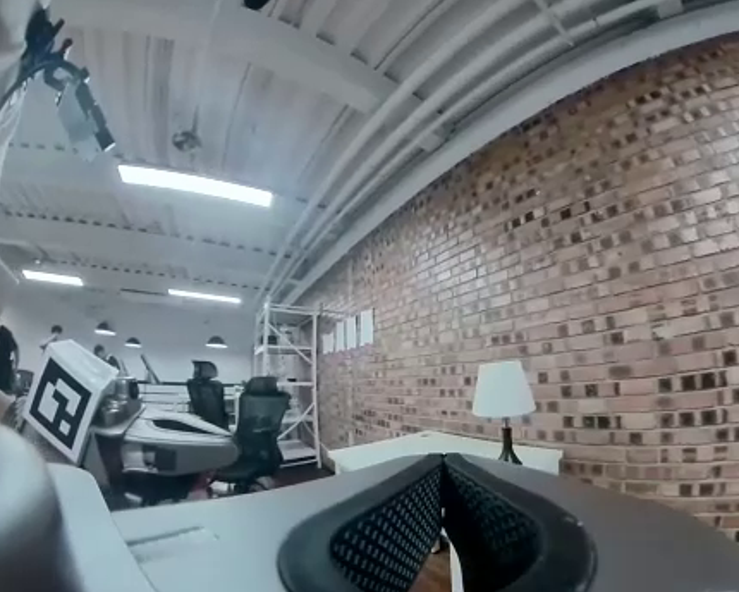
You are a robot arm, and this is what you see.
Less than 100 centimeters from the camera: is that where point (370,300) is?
No
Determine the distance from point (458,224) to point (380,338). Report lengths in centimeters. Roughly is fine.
About 101 centimeters apart.
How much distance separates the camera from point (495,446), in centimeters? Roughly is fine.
Depth: 90 centimeters.
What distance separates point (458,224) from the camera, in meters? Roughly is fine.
That's 1.44 meters.
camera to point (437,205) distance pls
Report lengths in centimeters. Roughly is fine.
The camera is 164 centimeters from point (437,205).
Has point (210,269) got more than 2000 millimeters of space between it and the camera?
Yes
